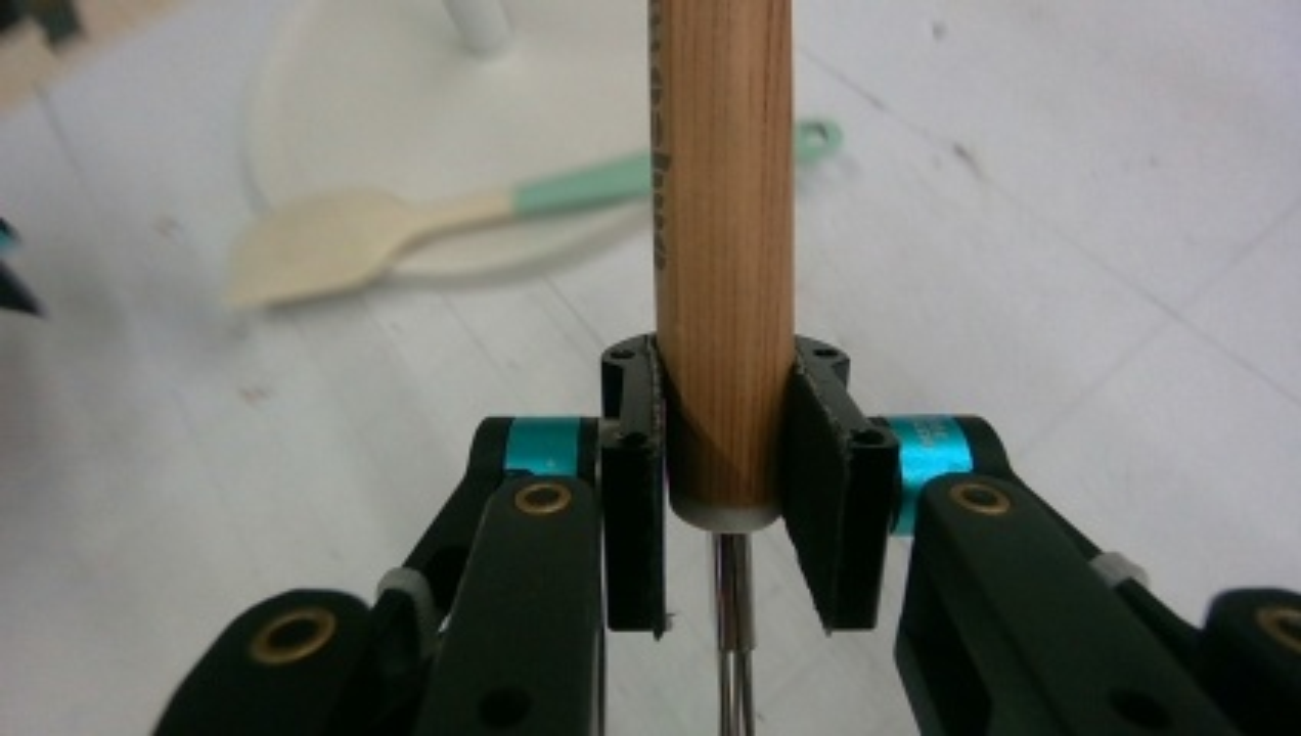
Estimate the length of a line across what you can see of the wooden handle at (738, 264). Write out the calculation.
True span ≈ 1.8 cm
Endpoints: (659, 265), (791, 264)
Span in pixels = √((791 - 659)² + (265 - 264)²) = 132 px
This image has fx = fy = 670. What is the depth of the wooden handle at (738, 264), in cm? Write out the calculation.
Distance from the camera = focal length × true span / span in pixels = 670 × 1.8 / 132 = 9.1 cm
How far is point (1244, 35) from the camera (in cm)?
21.2
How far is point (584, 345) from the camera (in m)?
0.211
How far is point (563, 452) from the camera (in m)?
0.084
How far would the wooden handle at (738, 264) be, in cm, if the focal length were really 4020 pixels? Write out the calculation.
Distance from the camera = focal length × true span / span in pixels = 4020 × 1.8 / 132 = 54.8 cm
